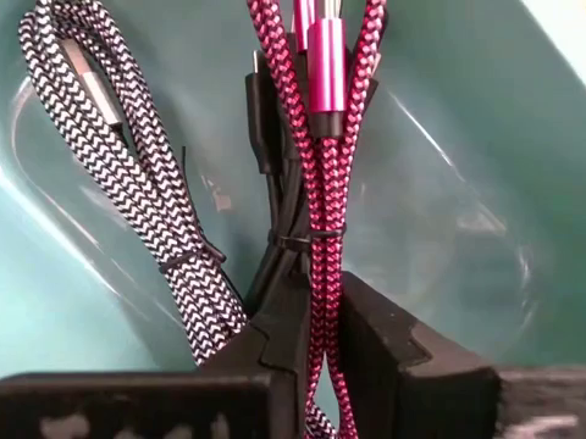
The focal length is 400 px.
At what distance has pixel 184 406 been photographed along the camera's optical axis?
0.04 m

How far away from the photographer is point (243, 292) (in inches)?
5.35

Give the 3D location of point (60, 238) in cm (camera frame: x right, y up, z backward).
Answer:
(-7.6, -0.6, -12.8)

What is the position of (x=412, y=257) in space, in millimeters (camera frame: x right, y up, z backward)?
(42, -14, -141)

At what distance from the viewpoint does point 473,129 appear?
131mm

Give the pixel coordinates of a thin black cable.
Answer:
[263,128]

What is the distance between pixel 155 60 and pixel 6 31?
45mm

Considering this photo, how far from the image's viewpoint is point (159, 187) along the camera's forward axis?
103 mm

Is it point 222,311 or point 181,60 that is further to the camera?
point 181,60

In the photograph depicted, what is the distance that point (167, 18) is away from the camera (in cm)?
12.4

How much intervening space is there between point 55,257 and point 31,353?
3.4cm

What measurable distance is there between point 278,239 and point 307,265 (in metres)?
0.01

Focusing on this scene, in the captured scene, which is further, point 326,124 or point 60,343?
point 60,343

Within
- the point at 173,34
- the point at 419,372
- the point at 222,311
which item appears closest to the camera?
the point at 419,372

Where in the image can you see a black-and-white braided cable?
(138, 183)

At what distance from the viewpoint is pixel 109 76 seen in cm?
10.3

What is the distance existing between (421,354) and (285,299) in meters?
0.03

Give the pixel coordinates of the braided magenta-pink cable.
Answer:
(325, 159)

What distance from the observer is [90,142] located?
0.10 meters

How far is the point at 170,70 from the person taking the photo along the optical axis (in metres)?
0.13
